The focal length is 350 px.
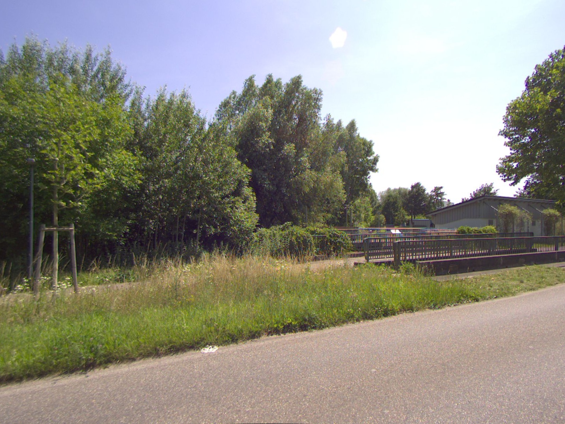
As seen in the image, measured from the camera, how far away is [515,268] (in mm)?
10662

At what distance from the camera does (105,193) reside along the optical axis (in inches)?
559

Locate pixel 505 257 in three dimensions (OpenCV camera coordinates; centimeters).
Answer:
(759, 150, 1216)

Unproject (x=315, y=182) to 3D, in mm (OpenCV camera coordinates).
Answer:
(2669, -2274, 28510)

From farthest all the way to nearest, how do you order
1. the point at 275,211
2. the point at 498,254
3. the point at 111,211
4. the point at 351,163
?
the point at 351,163
the point at 275,211
the point at 111,211
the point at 498,254

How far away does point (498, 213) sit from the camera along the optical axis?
103ft

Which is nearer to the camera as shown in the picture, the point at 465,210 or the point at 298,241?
the point at 298,241

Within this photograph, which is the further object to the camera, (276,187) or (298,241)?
(276,187)

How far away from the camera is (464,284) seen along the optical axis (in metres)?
7.63

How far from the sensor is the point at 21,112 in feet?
39.3

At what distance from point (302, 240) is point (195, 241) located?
557 centimetres

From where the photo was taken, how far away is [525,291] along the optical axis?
25.8 feet

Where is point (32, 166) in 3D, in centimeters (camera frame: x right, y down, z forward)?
(-899, -155, 1219)

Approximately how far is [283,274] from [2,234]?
12840 mm

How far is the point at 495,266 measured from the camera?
11306 mm

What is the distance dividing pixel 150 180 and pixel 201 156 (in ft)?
10.4

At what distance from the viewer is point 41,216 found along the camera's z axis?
550 inches

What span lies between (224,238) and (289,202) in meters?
13.1

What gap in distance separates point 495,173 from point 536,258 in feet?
53.2

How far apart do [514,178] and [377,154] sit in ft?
73.9

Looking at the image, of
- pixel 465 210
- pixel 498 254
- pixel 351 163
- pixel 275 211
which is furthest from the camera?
pixel 351 163

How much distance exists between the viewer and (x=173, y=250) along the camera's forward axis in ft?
55.3
